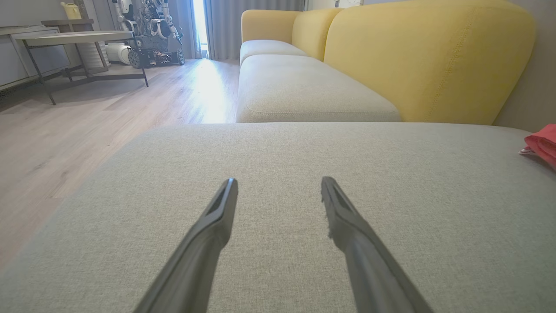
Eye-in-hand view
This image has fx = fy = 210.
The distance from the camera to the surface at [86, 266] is 20 cm.
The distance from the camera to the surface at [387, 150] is 38 cm.
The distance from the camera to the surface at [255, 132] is 44 cm.
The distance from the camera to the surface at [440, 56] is 62 cm.
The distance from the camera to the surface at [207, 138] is 42 cm.
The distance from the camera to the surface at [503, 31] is 55 cm.
